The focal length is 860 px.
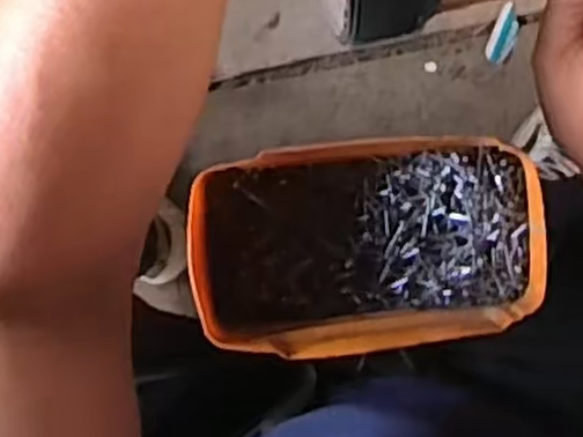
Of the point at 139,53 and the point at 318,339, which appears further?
the point at 318,339

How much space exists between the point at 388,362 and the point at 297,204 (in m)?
0.130

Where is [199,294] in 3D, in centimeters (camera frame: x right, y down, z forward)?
(-5.4, 4.5, 51.7)

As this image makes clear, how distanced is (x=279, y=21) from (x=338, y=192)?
435 mm

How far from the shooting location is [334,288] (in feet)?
1.819

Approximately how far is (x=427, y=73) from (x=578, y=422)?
478mm

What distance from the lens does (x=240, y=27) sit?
0.933 metres

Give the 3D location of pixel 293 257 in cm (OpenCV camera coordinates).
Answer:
(0.1, 2.5, 55.3)

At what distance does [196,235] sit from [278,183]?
6.5cm

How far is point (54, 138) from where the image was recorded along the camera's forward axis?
0.305m

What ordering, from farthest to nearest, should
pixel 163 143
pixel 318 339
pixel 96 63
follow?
pixel 318 339 > pixel 163 143 > pixel 96 63

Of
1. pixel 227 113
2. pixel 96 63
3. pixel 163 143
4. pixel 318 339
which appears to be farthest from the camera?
pixel 227 113

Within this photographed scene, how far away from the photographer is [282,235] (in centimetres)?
55.0

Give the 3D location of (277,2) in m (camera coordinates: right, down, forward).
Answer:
(-0.015, -0.229, 0.929)

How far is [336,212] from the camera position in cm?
55.2

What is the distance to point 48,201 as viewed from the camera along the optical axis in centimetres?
31.1

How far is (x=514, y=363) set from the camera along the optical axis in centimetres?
57.0

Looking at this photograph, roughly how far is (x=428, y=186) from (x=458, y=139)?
3.5cm

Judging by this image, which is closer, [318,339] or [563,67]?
[563,67]

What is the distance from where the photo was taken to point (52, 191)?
0.311 metres

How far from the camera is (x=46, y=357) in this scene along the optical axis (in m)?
0.317

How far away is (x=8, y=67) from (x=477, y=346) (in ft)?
1.238

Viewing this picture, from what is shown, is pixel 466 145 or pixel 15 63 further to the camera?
pixel 466 145
